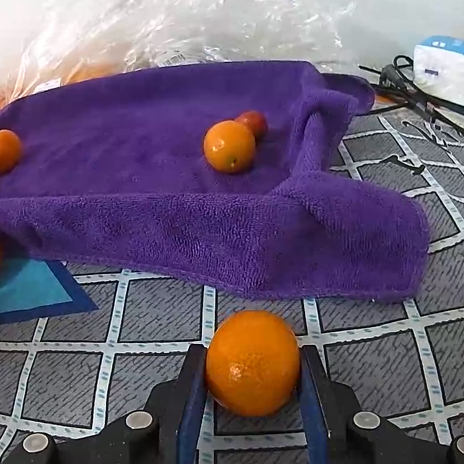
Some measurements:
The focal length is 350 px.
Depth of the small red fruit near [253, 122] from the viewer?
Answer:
about 21.3 cm
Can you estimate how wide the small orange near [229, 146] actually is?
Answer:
about 3.1 cm
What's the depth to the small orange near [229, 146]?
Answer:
about 18.8 cm
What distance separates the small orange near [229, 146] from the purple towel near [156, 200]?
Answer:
about 6.9 cm
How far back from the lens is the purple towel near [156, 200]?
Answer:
about 14.0 cm
